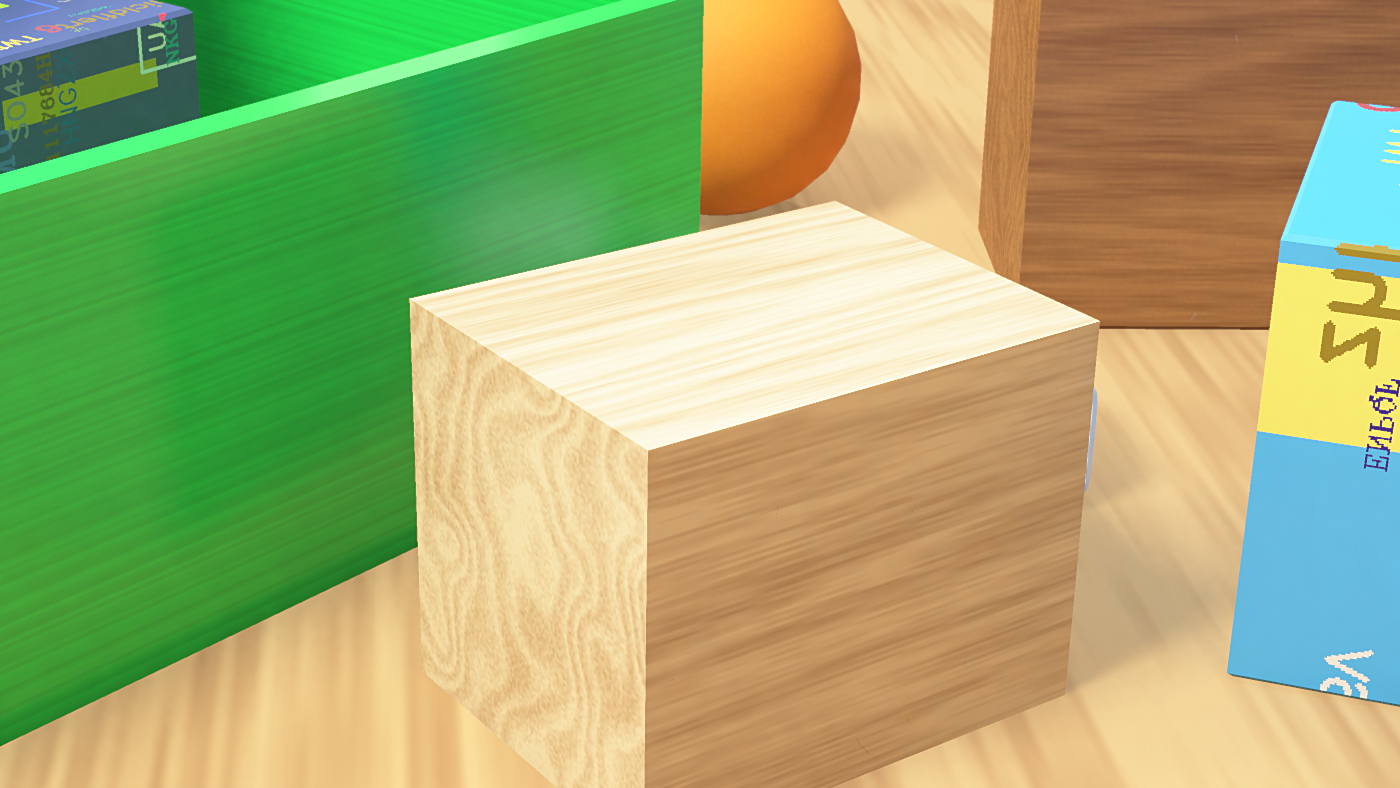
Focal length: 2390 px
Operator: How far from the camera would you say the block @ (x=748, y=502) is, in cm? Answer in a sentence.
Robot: The range from the camera to the block @ (x=748, y=502) is 28.5 cm.
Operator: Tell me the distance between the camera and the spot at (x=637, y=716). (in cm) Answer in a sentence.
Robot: The distance between the camera and the spot at (x=637, y=716) comes out to 28.9 cm.
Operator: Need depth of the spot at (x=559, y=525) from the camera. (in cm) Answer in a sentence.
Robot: In camera coordinates, the spot at (x=559, y=525) has a depth of 29.4 cm.
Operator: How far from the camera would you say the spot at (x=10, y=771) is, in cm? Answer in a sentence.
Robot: The photo places the spot at (x=10, y=771) at a depth of 31.2 cm.
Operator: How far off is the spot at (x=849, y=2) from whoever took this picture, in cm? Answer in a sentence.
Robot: The camera is separated from the spot at (x=849, y=2) by 67.4 cm.
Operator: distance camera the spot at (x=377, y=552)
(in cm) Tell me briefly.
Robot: The camera depth at the spot at (x=377, y=552) is 36.4 cm.
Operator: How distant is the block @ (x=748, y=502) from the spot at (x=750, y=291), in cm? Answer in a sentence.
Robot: The Euclidean distance from the spot at (x=750, y=291) to the block @ (x=748, y=502) measures 4.3 cm.
